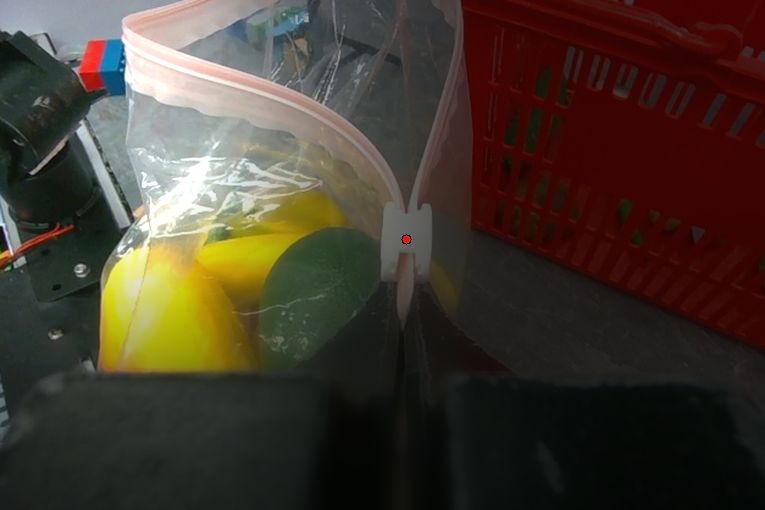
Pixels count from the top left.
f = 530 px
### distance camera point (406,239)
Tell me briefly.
Roughly 12.6 cm from the viewpoint.

